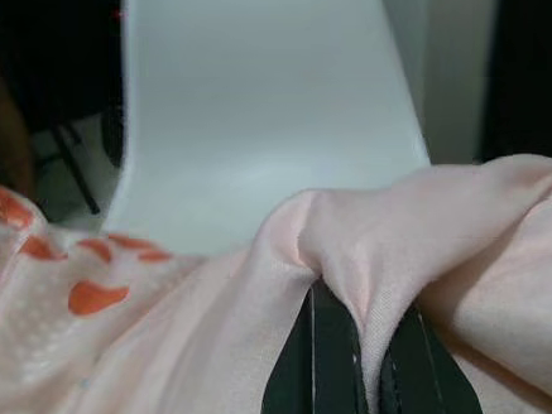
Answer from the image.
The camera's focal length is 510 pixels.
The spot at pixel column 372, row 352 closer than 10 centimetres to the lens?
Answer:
yes
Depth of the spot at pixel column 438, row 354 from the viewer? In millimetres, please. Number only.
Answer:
76
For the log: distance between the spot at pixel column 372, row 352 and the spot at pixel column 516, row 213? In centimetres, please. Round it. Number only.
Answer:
5
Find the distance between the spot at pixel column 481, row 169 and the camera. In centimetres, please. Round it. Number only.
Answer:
12
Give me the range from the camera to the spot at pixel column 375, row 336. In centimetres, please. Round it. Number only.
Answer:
8
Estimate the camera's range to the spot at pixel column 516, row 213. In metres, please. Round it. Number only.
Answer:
0.10
